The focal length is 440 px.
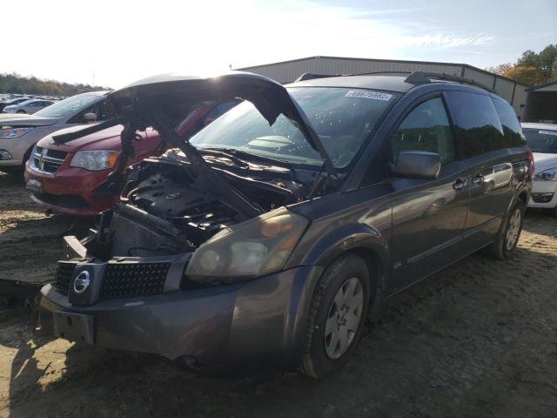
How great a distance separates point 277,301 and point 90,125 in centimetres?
178

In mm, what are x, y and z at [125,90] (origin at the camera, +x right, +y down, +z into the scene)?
(-893, -695, 2588)

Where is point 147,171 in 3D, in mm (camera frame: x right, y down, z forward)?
(-987, -285, 3336)

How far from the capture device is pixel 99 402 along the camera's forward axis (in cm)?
232

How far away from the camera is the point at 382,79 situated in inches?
142

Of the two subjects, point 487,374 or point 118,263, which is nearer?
point 118,263

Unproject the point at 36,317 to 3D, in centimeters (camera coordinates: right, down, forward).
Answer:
(-138, 62, 253)

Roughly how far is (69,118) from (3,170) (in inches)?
63.8

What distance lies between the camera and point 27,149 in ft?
25.2

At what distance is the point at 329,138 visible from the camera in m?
3.11

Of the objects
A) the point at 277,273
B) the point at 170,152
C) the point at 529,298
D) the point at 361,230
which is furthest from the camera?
the point at 529,298

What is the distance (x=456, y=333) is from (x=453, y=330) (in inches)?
1.6

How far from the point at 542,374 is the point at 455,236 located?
4.06ft

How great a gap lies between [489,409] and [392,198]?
135 cm

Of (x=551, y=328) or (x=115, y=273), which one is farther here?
(x=551, y=328)

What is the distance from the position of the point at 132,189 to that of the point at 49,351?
1.18 metres

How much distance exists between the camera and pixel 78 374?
2555mm

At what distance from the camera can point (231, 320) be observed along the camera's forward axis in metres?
2.08

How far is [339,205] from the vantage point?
2549 mm

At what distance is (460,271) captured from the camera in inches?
188

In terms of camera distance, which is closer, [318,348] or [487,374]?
[318,348]

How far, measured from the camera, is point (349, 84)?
361 cm

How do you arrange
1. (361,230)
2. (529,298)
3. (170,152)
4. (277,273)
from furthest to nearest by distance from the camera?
(529,298)
(170,152)
(361,230)
(277,273)
